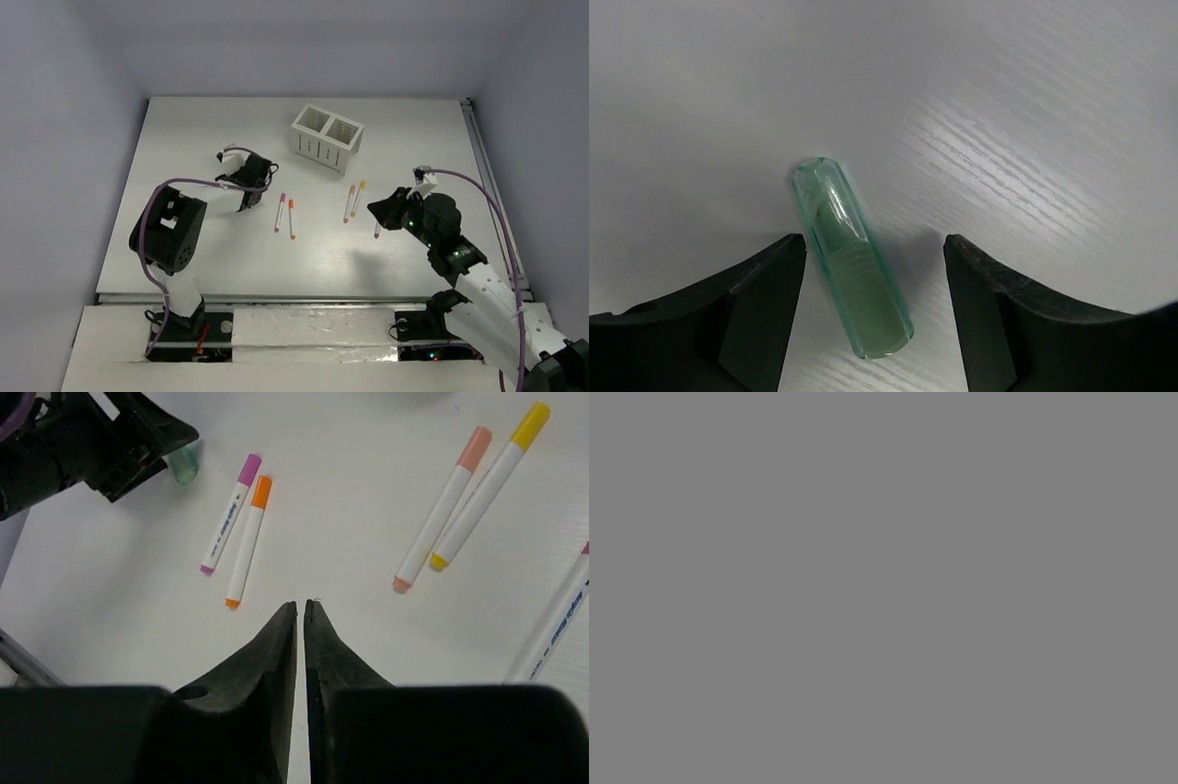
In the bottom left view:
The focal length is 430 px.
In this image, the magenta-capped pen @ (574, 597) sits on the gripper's right.
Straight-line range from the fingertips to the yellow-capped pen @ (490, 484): 7.1 inches.
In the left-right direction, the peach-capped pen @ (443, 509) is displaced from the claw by 3.6 inches to the right.
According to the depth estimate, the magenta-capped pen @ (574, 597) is 9.1 inches from the camera.
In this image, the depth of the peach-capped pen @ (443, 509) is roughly 11.2 inches.
